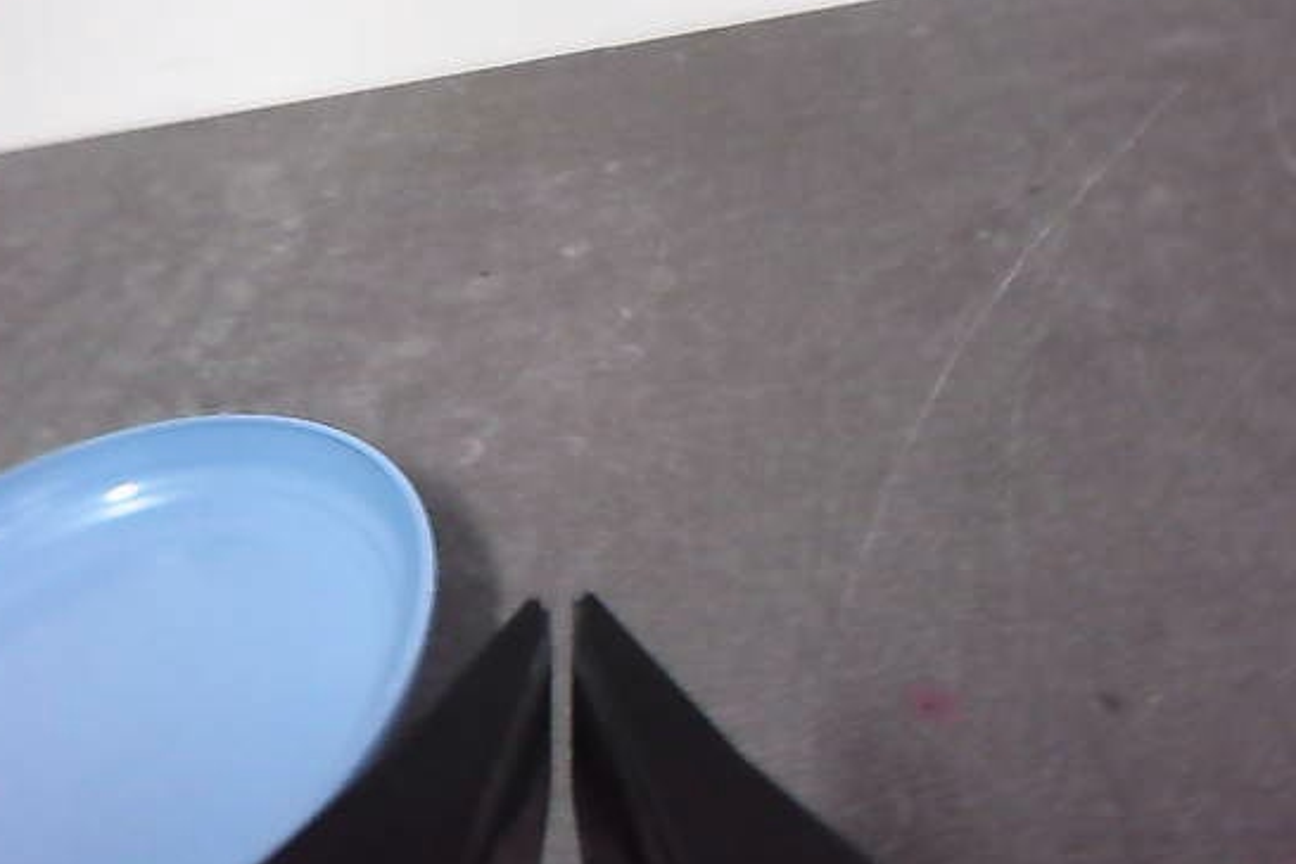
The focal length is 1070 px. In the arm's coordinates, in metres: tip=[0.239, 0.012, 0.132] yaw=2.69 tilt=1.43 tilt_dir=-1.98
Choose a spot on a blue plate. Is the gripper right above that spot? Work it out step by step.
Blue plate: pixel (105, 675)
Where the gripper would land: below the picture
Gap right in the picture ≈ -0.158 m
Gap up in the picture ≈ 0.128 m
Picture right, in the arm's axes = (cos(yaw), sin(yaw)) = (cos(2.69), sin(2.69)) = (-0.900, 0.436)
Picture up, in the arm's axes = (-sin(yaw), cos(yaw)) = (-0.436, -0.900)
Move = gap right × picture right + gap up × picture up = -0.158 × (-0.900, 0.436) + 0.128 × (-0.436, -0.900) = (0.086, -0.184) m
Target = tip + move = (0.239, 0.012) + (0.086, -0.184) = (0.325, -0.172) m
Length of the move = √(0.086² + (-0.184)²) = 0.203 m
Lined up (within 0.02 m)? 0.203 ≥ 0.02, so no
